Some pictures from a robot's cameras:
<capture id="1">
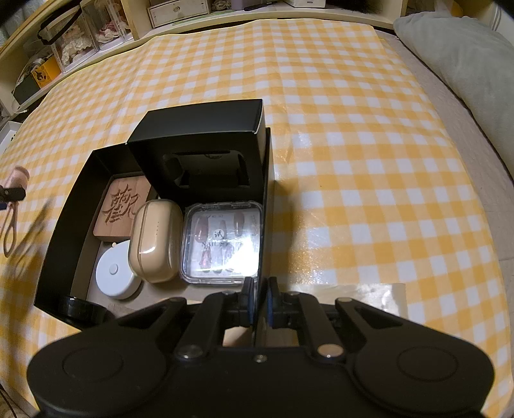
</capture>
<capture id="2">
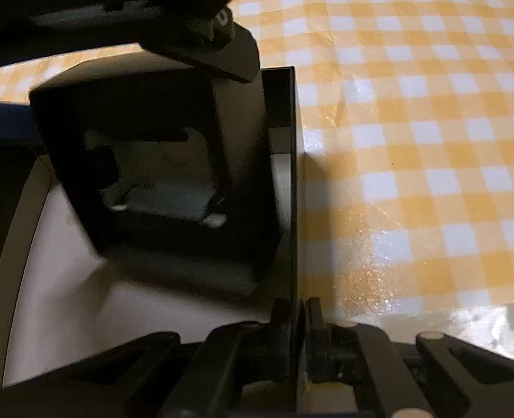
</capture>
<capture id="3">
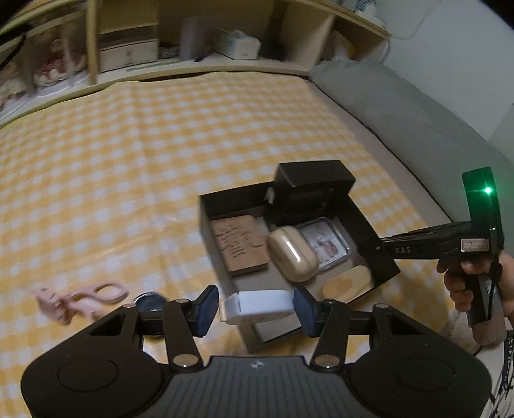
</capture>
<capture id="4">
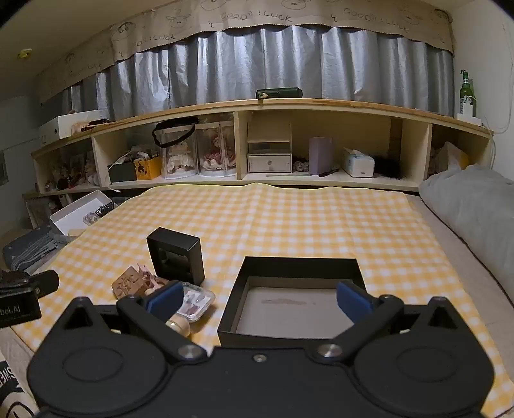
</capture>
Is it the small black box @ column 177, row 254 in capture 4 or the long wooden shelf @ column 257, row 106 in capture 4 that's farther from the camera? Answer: The long wooden shelf, it's more distant.
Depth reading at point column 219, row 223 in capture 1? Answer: Point column 219, row 223 in capture 1 sits about 21.4 centimeters away.
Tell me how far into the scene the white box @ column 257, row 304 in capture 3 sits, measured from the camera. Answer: Depth: 13.1 centimeters.
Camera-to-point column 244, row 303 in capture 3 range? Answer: 13.0 centimeters.
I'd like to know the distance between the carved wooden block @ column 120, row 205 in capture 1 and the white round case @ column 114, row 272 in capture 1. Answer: I get 7.3 centimeters.
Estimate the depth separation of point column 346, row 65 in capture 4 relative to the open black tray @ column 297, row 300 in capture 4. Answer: By about 46.1 centimeters.
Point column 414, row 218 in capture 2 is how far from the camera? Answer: Roughly 20.6 centimeters.
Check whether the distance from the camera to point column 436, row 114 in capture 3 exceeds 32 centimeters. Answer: yes
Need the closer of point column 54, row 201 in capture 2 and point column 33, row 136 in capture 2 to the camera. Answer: Going with point column 33, row 136 in capture 2.
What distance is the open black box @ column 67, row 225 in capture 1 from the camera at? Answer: It's 17.5 centimeters away.
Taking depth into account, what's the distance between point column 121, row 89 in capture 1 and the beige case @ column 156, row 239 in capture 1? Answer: I get 37.8 centimeters.
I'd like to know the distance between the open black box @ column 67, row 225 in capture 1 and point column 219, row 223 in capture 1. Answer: ~15.6 centimeters
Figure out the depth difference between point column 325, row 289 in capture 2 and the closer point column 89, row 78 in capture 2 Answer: About 6.3 centimeters.
